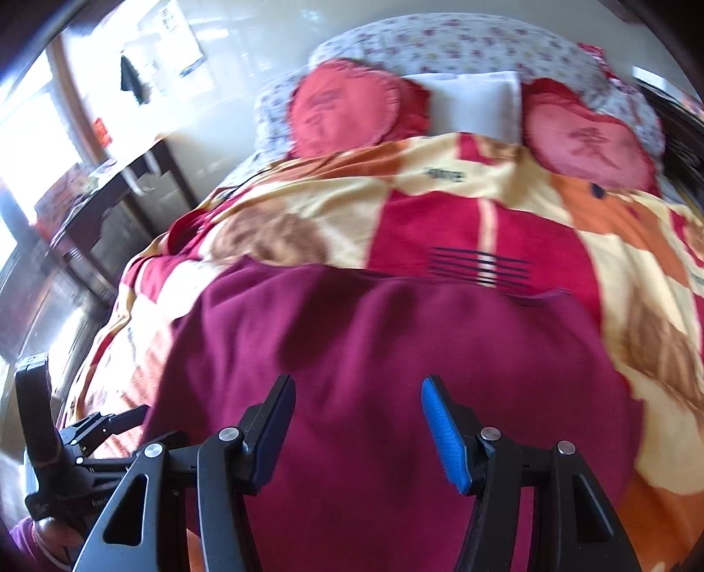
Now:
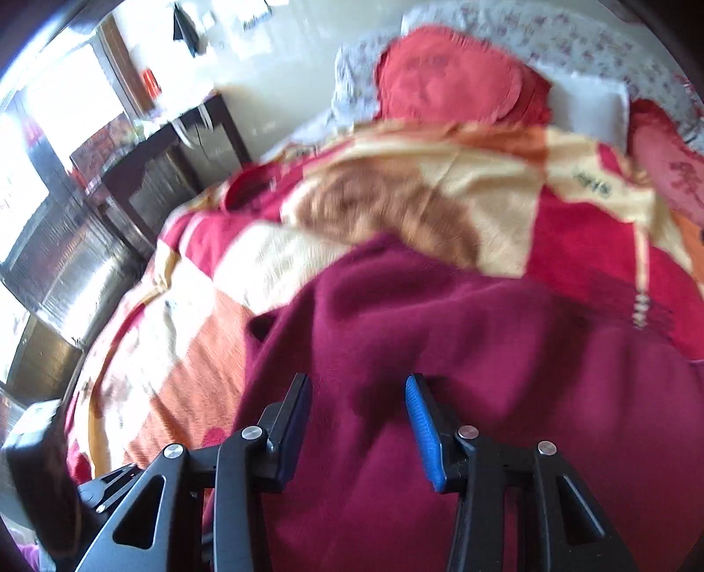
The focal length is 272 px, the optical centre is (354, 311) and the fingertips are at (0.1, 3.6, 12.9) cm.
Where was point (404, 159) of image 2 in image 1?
[276, 198]
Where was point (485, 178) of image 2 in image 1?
[335, 198]
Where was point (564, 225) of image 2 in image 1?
[408, 217]
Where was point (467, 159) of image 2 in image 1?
[322, 187]
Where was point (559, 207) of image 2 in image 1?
[403, 203]
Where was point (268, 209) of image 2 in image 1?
[193, 249]
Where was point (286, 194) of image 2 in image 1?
[205, 235]
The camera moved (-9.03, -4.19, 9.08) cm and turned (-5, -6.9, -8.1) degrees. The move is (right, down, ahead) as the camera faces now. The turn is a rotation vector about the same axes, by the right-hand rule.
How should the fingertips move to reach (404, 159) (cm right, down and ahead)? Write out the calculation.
Match in image 1: (276, 198)
Lens distortion: too large to triangulate
Depth by eye ~ 23.8 cm
Right of the camera ~ 5.0 cm
Down from the camera ~ -15.2 cm
Offset = (right, down, depth) - fingertips = (5.0, -15.2, 23.8) - (0.1, 3.6, 12.9) = (4.9, -18.8, 10.9) cm
Between the fingers? no
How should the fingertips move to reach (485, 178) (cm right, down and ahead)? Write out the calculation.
Match in image 1: (335, 198)
Lens distortion: too large to triangulate
Depth by eye ~ 21.7 cm
Right of the camera ~ 12.7 cm
Down from the camera ~ -12.9 cm
Offset = (right, down, depth) - fingertips = (12.7, -12.9, 21.7) - (0.1, 3.6, 12.9) = (12.6, -16.5, 8.8) cm
Between the fingers? no
